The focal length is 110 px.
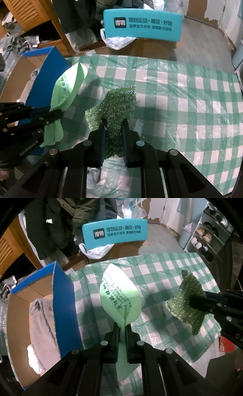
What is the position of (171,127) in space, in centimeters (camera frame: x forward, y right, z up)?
(24.5, 12.3, -7.0)

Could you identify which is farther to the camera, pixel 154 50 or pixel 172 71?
pixel 154 50

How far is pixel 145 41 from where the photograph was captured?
0.454 metres

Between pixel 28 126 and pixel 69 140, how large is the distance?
0.157m

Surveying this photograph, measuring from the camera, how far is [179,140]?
0.754 feet

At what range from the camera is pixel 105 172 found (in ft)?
0.698

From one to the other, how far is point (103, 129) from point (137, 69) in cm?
24.0

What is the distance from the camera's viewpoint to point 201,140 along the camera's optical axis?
216mm

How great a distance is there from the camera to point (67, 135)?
0.808ft

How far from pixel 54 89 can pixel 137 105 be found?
0.636ft

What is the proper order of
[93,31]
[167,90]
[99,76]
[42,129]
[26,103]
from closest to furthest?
[42,129] < [26,103] < [167,90] < [99,76] < [93,31]

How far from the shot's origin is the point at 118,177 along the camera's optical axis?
205mm

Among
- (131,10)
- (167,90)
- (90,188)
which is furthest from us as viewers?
(131,10)

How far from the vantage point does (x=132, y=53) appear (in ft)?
1.818

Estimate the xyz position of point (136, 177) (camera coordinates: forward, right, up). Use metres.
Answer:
(0.202, 0.037, -0.175)

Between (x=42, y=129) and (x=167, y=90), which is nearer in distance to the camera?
(x=42, y=129)

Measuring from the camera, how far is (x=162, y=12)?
32.4 cm

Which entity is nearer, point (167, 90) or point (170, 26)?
point (167, 90)

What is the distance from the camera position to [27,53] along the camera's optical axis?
272mm

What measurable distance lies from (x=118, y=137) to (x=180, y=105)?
0.693ft

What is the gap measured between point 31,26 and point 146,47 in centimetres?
90.3

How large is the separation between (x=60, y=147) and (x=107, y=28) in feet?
1.586

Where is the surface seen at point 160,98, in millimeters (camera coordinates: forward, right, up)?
(273, 101, 0)
